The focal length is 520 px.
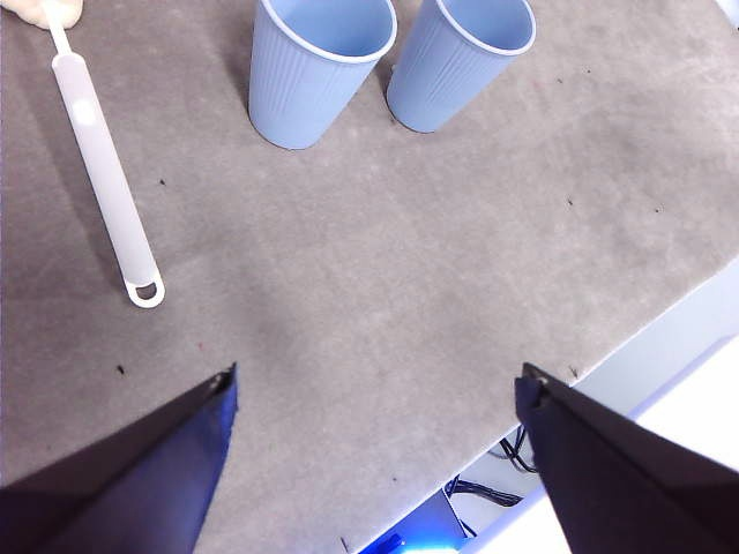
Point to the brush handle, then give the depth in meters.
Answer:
(102, 178), 0.306 meters

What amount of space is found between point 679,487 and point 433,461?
300mm

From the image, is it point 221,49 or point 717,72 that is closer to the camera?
point 221,49

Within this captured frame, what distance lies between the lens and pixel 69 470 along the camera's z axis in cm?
6.6

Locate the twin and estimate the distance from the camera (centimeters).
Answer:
[306,75], 30.4 centimeters

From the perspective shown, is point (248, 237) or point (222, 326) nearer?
point (222, 326)

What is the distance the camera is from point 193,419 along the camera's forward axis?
0.281 feet

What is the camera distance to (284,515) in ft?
0.966

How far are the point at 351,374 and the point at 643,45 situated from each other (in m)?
0.575

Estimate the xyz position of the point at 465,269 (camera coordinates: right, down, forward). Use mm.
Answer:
(68, -6, 409)

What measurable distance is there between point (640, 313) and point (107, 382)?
0.421 m

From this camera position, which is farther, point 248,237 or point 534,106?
point 534,106

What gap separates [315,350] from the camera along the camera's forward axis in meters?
0.336

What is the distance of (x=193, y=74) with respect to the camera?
14.87 inches

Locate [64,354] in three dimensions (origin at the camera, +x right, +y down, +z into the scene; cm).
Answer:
(-16.7, 4.1, 28.0)

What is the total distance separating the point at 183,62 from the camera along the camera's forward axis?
1.240ft

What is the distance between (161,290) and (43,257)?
64 millimetres

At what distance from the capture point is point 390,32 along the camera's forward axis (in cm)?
31.9

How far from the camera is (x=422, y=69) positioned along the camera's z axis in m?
0.376

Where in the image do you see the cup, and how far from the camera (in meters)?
(453, 64), 0.355 meters
